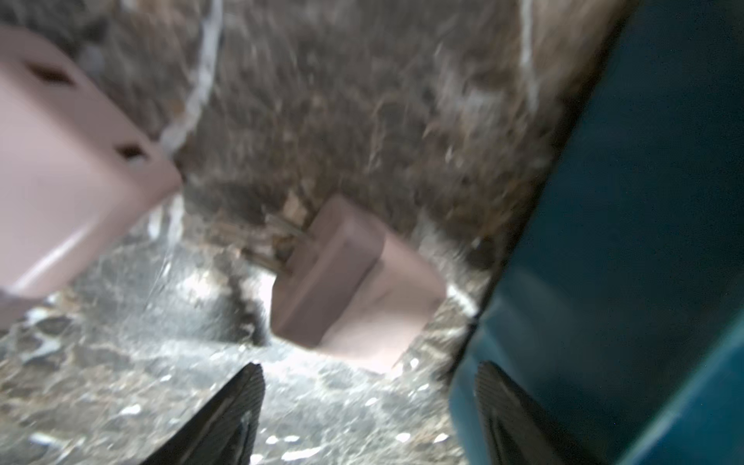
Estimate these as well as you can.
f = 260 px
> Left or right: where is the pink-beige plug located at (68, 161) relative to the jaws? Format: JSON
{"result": "left"}
